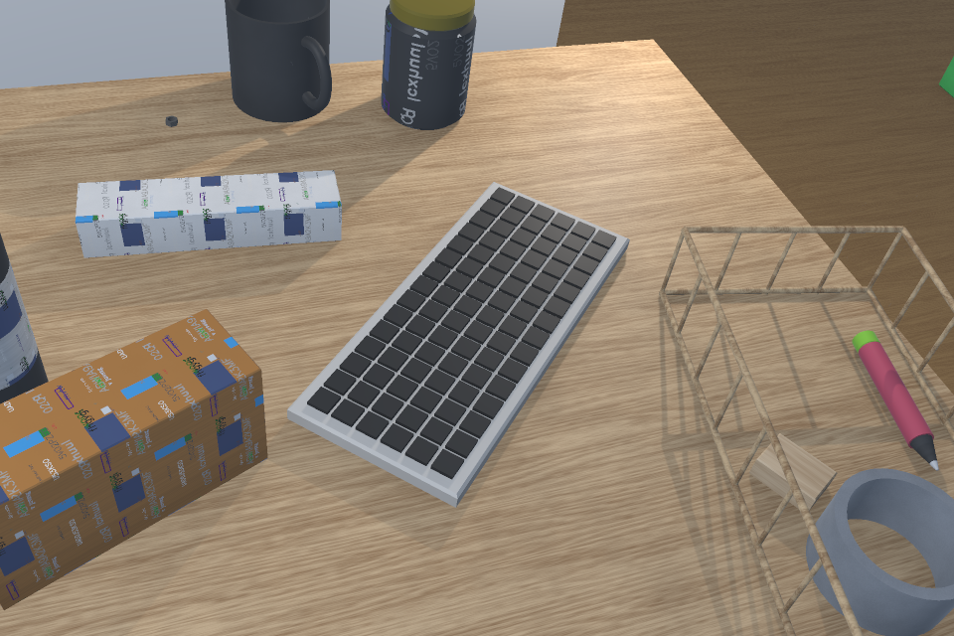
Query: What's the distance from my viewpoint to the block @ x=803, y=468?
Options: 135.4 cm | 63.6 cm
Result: 63.6 cm
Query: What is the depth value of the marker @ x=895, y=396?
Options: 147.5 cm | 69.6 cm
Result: 69.6 cm
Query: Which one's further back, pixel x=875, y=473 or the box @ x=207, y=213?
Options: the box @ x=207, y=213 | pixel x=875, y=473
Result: the box @ x=207, y=213
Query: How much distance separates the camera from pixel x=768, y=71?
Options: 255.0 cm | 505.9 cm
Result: 255.0 cm
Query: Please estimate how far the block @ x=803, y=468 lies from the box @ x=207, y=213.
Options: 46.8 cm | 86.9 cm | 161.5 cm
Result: 46.8 cm
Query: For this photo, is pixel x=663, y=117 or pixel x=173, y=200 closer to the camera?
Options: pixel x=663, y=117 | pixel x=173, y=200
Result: pixel x=173, y=200
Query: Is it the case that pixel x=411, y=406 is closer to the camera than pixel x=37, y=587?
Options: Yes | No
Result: No
